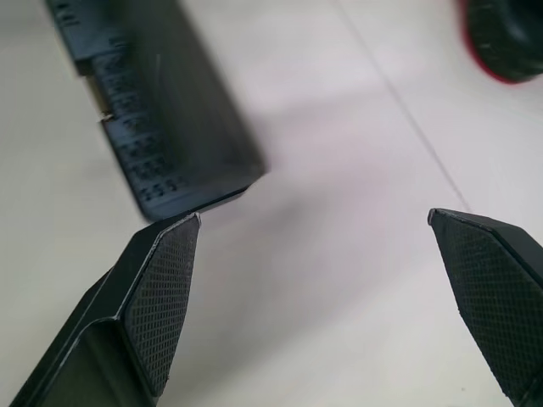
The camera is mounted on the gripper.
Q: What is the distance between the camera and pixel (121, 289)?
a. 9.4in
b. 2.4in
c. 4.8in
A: b. 2.4in
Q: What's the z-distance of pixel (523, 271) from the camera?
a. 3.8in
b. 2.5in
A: b. 2.5in
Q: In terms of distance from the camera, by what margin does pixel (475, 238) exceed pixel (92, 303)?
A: 0.8in.
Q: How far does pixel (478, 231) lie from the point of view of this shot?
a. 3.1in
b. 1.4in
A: a. 3.1in
